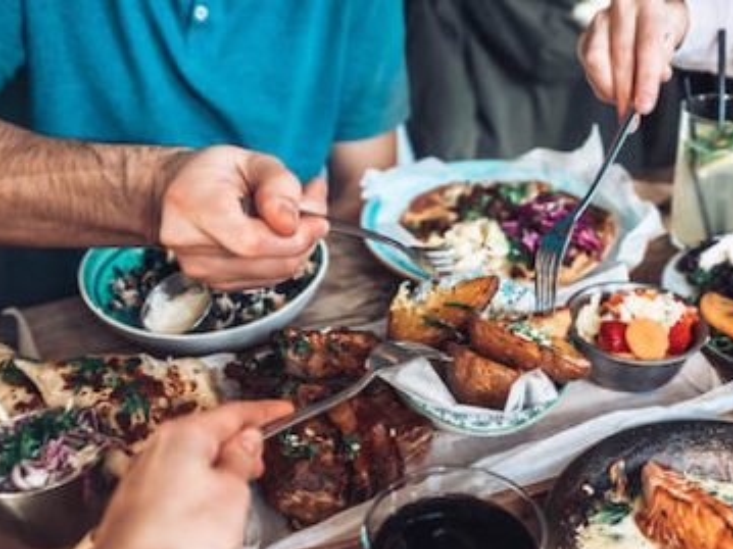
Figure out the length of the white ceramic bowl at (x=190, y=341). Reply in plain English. Approximately 158 millimetres.
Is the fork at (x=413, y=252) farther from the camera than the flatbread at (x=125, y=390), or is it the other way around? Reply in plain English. Probably the fork.
